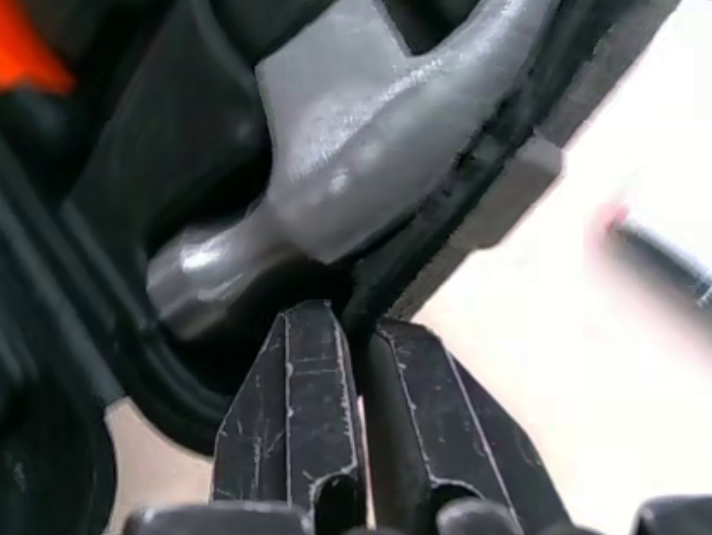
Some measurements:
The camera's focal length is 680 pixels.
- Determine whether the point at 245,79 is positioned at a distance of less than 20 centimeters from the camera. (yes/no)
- Yes.
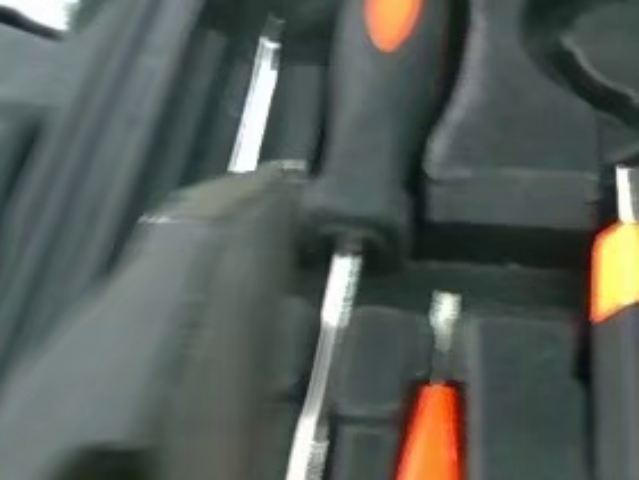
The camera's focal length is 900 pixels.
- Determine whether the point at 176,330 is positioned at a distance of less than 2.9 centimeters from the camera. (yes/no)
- No.
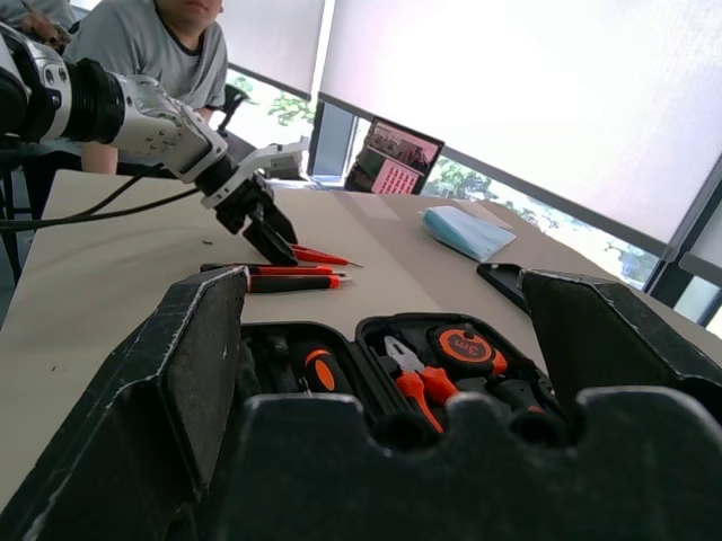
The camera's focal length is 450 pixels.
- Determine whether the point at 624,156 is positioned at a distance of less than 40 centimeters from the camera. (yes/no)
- No.
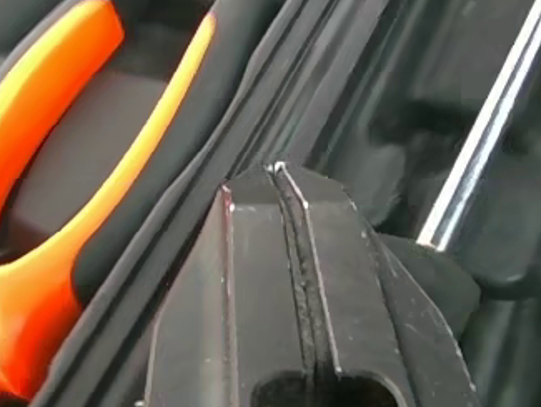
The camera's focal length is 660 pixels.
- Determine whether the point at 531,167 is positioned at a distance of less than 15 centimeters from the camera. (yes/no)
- Yes.
